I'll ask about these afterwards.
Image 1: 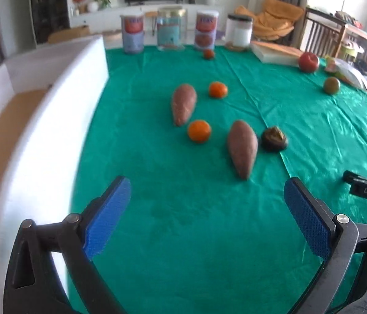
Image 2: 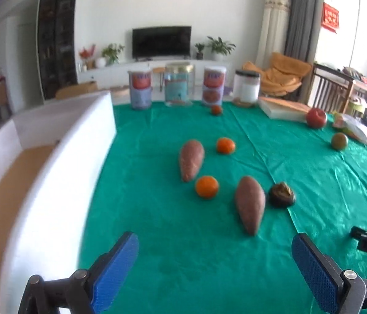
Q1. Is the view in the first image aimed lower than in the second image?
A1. Yes.

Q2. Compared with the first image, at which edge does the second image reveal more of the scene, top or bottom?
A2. Top.

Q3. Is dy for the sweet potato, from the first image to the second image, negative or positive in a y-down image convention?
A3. Positive.

